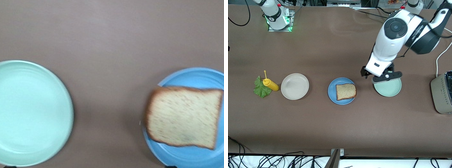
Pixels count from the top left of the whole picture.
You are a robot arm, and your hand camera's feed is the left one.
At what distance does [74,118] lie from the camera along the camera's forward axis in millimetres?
483

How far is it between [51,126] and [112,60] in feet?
0.564

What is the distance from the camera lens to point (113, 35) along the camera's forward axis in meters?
0.468

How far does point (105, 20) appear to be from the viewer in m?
0.465

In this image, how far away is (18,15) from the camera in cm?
46.3

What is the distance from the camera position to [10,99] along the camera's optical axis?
1.549ft

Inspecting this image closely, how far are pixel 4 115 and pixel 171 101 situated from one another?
12.35 inches

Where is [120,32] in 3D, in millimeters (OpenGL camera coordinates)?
(16, 98, -468)

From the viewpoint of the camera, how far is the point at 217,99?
44.0cm

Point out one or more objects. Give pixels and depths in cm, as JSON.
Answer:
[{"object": "bread", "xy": [185, 116], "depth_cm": 45.1}]

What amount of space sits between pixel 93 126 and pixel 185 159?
0.611ft

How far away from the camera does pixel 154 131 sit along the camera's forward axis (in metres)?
0.445

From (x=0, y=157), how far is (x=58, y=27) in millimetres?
272

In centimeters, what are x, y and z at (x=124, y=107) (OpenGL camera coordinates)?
(2.3, -4.5, -48.2)

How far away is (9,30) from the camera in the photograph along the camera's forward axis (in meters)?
0.466

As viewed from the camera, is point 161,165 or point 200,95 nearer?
point 200,95

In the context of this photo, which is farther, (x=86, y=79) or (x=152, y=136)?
(x=86, y=79)
